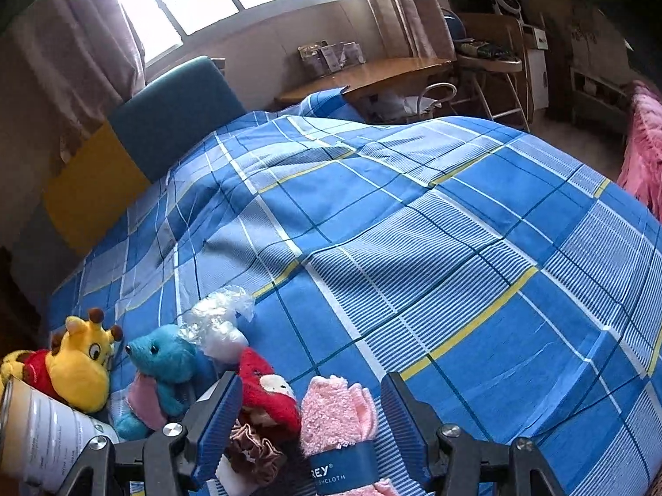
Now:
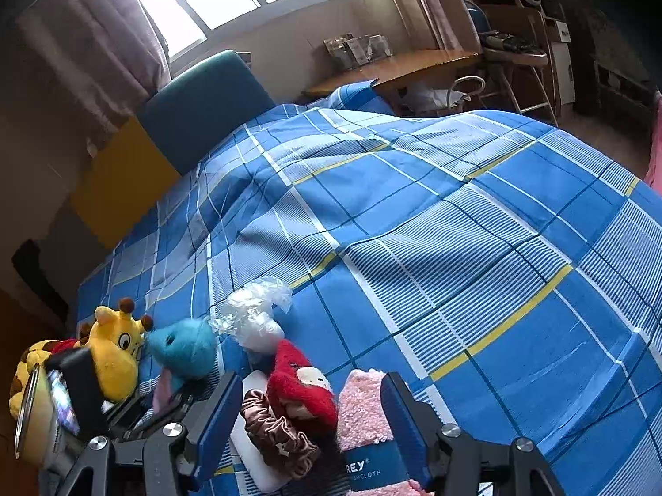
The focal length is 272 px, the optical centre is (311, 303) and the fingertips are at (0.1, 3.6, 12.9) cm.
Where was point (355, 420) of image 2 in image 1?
[317, 426]
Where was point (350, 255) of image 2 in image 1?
[312, 263]
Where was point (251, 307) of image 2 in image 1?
[215, 316]
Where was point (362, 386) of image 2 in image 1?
[323, 393]
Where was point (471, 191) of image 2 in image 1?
[435, 197]
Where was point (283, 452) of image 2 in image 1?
[250, 459]
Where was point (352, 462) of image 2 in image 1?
[316, 467]
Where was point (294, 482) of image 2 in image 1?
[262, 489]
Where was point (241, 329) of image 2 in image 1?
[205, 339]
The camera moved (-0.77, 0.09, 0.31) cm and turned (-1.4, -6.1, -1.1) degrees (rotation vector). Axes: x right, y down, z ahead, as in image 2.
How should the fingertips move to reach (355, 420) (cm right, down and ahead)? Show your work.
Match in image 1: (317, 426)
Lens distortion: too large to triangulate
Depth by eye ≈ 14.8 cm
Right of the camera ≈ 2.6 cm
Down from the camera ≈ 6.9 cm
From the fingertips = (right, down, depth) - fingertips = (2.6, 6.9, 14.8) - (0.1, 3.6, 12.9) = (2.5, 3.3, 1.9) cm
Would closing now pinch that exact spot? no
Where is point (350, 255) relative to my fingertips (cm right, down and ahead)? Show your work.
Match in image 1: (312, 263)
Lens distortion: small
Without the rotation = (312, 263) rotated by (1.4, 6.1, 1.1) degrees = (342, 256)
Parallax in x = 342 - 350 = -8 px, too small to triangulate
Depth by eye ≈ 26.5 cm
Right of the camera ≈ 3.9 cm
Down from the camera ≈ -4.8 cm
From the fingertips = (right, down, depth) - fingertips = (3.9, -4.8, 26.5) - (0.1, 3.6, 12.9) = (3.8, -8.4, 13.6) cm
Would closing now pinch that exact spot? no
